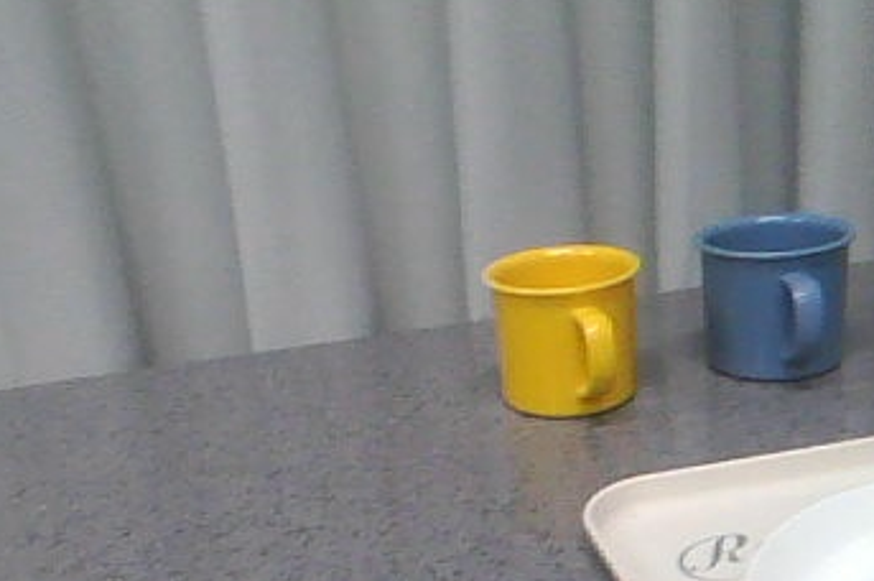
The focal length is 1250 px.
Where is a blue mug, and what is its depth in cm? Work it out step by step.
Pixel: (775, 268)
Edge pixels: (704, 296), (844, 296)
Apparent size = 844 - 704 = 140 px
Real size ≈ 6.7 cm
Depth = focal length · real size / apparent size = 1250 · 6.7 / 140 = 59.8 cm
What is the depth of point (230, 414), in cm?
68.3
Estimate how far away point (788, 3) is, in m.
0.760
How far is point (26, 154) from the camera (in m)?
0.708
